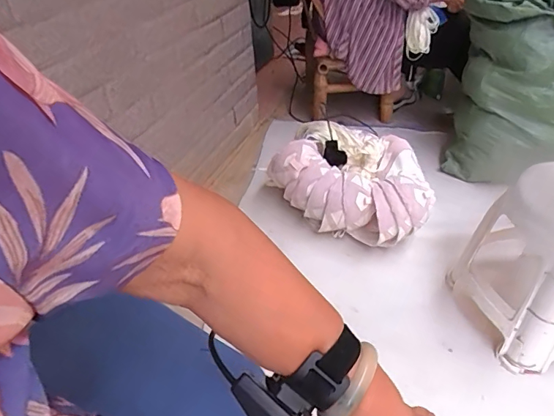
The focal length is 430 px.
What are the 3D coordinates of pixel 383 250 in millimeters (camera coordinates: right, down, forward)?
(264, 106, 1039)

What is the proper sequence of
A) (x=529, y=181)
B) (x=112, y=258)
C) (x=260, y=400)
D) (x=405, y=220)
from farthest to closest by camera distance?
(x=405, y=220)
(x=529, y=181)
(x=260, y=400)
(x=112, y=258)

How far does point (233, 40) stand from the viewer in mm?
1240

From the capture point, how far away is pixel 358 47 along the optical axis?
1397 mm

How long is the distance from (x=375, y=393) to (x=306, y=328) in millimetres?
75

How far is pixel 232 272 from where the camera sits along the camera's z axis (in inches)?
11.40

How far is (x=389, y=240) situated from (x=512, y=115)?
0.505m

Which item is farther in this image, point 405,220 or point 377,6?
point 377,6

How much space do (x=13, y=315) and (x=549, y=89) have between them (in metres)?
1.212

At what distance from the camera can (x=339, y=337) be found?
1.022ft

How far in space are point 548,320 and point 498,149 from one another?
0.643 meters

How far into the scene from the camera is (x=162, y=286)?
0.958ft

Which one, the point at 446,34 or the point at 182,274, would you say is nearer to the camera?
the point at 182,274

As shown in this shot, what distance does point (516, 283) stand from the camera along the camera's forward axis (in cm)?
89.5

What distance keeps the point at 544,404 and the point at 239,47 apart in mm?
1156

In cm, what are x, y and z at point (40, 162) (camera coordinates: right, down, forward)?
(-9.4, -1.8, 19.1)

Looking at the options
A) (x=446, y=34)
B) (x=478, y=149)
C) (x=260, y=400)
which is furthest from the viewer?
(x=446, y=34)

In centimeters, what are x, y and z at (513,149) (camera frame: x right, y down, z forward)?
(68.5, -16.9, 117.1)

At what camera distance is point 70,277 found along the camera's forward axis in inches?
8.46

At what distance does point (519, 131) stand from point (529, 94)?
11.6 centimetres

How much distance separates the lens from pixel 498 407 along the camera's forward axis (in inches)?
28.90

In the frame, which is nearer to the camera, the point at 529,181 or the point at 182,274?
the point at 182,274

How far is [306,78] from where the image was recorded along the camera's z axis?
172.4 centimetres
